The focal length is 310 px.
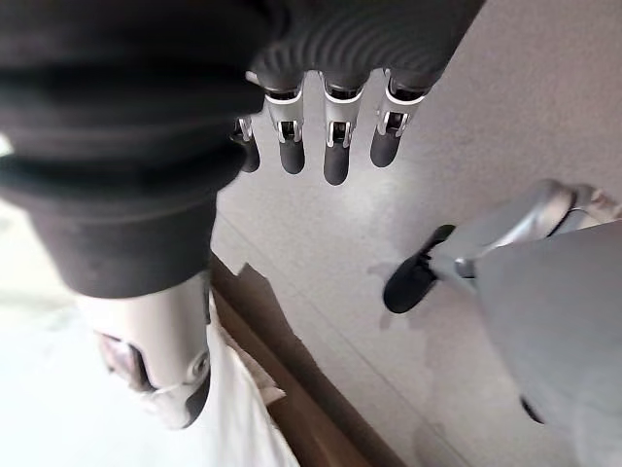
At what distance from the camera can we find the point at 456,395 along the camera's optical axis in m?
0.608

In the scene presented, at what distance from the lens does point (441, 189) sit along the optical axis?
0.582m

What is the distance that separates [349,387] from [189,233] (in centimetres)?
64.9

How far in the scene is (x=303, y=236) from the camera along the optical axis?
2.122 ft

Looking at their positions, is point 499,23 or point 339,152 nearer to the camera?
point 339,152

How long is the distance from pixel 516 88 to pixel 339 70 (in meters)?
0.610

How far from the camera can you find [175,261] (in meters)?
0.097

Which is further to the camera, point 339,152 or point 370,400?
point 370,400

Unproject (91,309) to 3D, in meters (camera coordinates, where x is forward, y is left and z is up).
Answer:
(0.102, 0.067, -0.020)

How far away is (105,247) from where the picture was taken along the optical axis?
70 mm

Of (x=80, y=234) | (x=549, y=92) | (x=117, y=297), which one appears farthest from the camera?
(x=549, y=92)

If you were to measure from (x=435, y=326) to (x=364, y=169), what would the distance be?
337mm

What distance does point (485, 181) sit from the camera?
22.17 inches

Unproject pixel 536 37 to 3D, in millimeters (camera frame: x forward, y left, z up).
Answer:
(516, -409, 358)

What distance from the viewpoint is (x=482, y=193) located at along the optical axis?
567 mm

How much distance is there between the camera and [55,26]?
43mm

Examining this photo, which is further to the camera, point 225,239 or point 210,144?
point 225,239

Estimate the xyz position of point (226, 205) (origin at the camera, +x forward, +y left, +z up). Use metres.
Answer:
(0.678, 0.154, 0.094)

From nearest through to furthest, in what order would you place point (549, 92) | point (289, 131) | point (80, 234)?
1. point (80, 234)
2. point (289, 131)
3. point (549, 92)

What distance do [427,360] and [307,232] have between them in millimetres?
349

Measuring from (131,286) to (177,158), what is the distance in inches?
2.01

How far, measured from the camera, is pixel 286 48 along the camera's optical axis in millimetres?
72

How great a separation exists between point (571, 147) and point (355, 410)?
2.087ft
